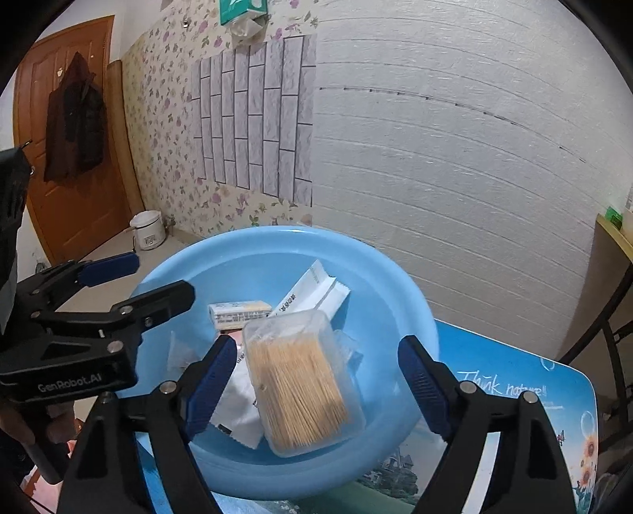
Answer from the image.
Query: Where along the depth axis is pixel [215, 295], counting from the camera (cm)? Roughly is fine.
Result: 25 cm.
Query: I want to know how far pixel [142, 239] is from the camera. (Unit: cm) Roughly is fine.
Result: 130 cm.
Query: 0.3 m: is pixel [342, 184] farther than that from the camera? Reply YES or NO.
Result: YES.
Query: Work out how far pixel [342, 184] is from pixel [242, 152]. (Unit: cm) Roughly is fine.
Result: 43 cm.
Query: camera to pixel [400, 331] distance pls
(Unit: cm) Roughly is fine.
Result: 18 cm.
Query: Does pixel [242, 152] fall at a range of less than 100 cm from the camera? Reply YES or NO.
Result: YES.
